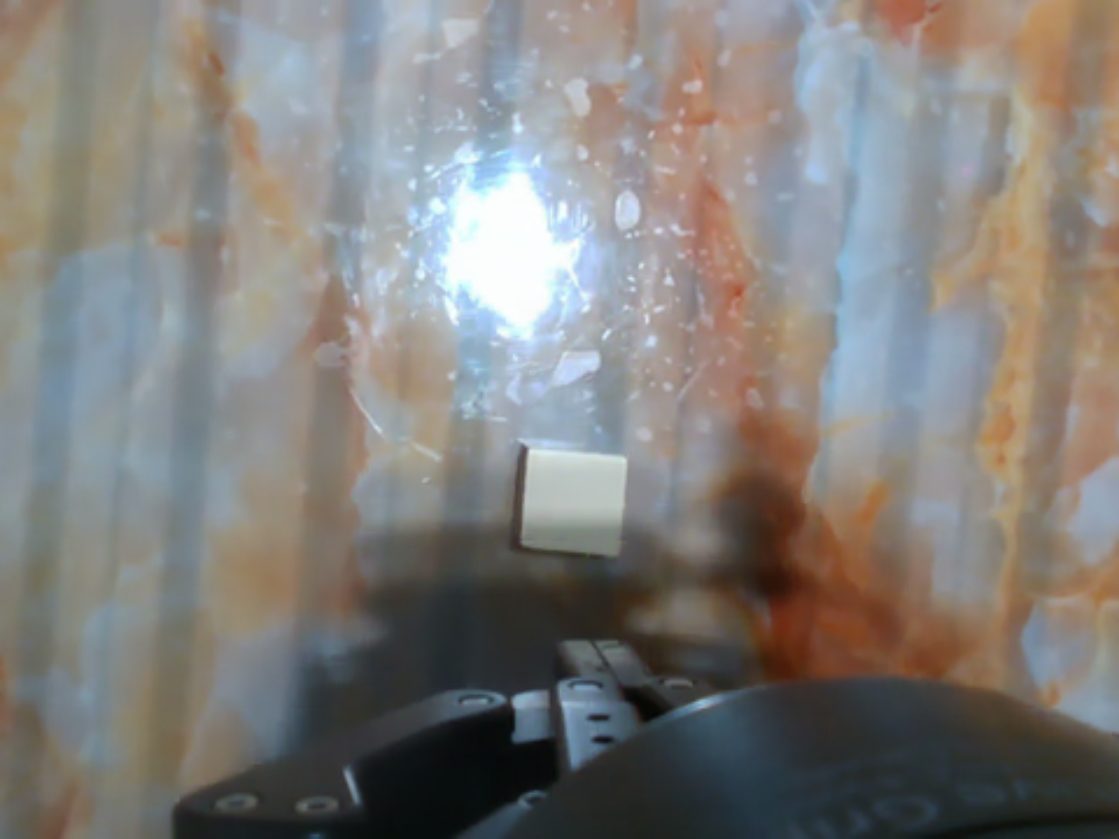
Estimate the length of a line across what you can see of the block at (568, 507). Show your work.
Physical size ≈ 3.0 cm
Opposite edges: (565, 552), (572, 450)
Size in pixels = √((572 - 565)² + (552 - 450)²) = 102 px
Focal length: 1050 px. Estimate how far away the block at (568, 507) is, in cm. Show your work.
Distance = focal length · physical size / size in pixels = 1050 · 3.0 / 102 = 30.9 cm
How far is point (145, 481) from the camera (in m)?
0.347
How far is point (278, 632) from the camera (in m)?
0.346
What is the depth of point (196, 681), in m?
0.348
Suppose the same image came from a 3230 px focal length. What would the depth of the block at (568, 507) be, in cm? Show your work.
Distance = focal length · physical size / size in pixels = 3230 · 3.0 / 102 = 95.0 cm
